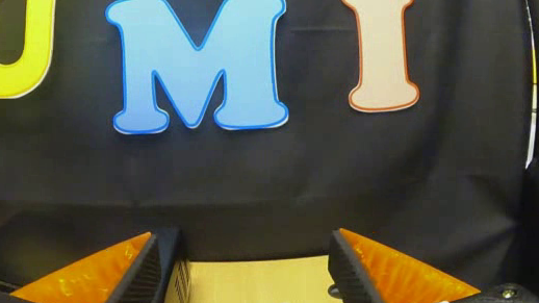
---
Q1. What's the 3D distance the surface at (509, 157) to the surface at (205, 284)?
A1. My estimate is 78.2 cm.

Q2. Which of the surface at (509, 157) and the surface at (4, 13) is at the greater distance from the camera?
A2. The surface at (509, 157) sits farther back.

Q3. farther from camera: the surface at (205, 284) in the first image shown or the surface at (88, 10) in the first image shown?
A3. The surface at (205, 284) in the first image shown is the more distant one.

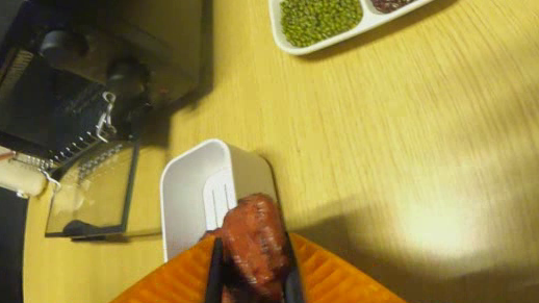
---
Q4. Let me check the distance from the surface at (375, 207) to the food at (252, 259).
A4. 8.1 cm or so.

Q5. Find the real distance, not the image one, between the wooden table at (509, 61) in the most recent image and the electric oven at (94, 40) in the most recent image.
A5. 28.2 cm

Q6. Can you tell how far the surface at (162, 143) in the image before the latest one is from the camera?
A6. 63.6 cm from the camera.

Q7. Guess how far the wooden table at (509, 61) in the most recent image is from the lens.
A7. Roughly 13.7 cm.

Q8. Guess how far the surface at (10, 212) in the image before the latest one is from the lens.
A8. Around 63.1 cm.

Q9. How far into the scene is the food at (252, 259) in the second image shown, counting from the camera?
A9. Around 12.4 cm.

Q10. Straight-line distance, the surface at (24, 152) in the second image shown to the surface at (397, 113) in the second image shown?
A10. It's about 51.1 cm.

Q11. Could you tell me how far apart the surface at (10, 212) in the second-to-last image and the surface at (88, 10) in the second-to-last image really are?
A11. Just about 59.1 cm.

